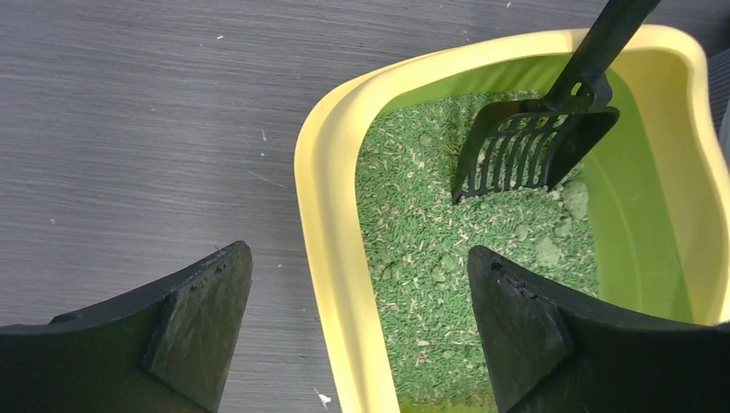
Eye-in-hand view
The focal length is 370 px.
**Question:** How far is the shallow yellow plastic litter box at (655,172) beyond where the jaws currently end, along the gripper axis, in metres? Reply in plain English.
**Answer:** The fingertips would draw level with the shallow yellow plastic litter box at (655,172) after a forward move of 0.111 metres.

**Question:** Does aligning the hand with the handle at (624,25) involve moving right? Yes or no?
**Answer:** Yes.

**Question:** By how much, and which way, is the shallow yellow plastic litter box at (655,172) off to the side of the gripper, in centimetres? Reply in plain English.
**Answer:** To line the gripper up with the shallow yellow plastic litter box at (655,172), it needs to move 21.6 centimetres to the right.

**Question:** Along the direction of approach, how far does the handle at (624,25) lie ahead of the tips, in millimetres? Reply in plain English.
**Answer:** The remaining forward travel before the fingers are even with the handle at (624,25) is 112 millimetres.

